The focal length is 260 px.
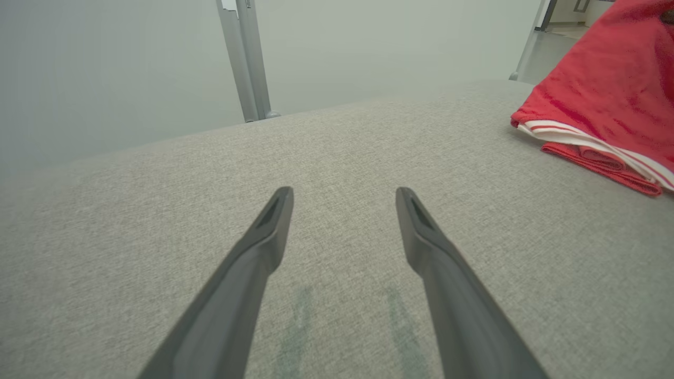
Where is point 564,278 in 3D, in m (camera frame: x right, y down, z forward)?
(0.131, 0.056, 0.143)

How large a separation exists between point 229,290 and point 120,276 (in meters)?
0.117

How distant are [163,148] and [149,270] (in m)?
0.148

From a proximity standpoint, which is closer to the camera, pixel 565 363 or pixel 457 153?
pixel 565 363

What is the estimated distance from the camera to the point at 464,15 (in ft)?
2.355

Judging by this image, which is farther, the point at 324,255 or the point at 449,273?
the point at 324,255

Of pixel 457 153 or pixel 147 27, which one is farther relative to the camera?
pixel 147 27

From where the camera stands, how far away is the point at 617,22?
258mm

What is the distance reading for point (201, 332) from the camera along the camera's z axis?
5.7cm

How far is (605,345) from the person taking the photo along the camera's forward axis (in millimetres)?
117

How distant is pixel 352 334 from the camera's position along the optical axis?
118 mm

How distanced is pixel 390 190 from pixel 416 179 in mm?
30

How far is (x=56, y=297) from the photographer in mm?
125

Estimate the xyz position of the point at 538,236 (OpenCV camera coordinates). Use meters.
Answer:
(0.133, 0.036, 0.166)

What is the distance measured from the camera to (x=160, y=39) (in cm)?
42.2

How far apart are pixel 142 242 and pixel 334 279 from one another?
11.9 cm

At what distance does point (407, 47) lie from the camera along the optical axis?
68.6cm

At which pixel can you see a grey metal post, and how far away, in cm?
(247, 58), 50.8 cm
